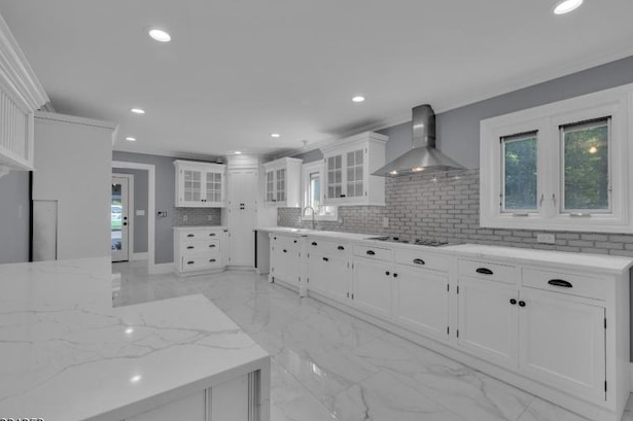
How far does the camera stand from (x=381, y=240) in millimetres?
3523

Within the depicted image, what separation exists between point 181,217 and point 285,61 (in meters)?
4.99

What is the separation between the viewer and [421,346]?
2.93 m

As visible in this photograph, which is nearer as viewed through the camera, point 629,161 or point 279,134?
point 629,161

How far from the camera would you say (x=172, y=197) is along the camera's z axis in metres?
6.44

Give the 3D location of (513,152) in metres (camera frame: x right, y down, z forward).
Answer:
(1.92, -0.56, 2.99)

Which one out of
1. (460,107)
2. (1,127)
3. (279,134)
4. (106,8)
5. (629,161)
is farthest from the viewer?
(279,134)

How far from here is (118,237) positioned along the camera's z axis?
303 inches

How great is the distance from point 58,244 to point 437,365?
3.96 m

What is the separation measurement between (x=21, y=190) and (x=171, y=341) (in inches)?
124

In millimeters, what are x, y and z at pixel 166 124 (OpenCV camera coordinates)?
(-2067, -1188, 4240)

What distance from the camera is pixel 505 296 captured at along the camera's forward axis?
2327 mm

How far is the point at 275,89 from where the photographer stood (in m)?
3.06

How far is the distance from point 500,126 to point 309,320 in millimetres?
2891

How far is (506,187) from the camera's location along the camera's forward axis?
3.02m

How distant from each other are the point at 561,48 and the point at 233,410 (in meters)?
3.09

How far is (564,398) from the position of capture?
2041mm

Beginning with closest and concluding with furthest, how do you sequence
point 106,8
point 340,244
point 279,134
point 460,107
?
1. point 106,8
2. point 460,107
3. point 340,244
4. point 279,134

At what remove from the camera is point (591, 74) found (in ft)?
8.07

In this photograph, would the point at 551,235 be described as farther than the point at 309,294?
No

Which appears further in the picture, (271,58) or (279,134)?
(279,134)

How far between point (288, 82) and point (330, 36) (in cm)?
83

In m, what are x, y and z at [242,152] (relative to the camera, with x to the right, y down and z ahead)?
(-1.53, -1.19, 6.36)
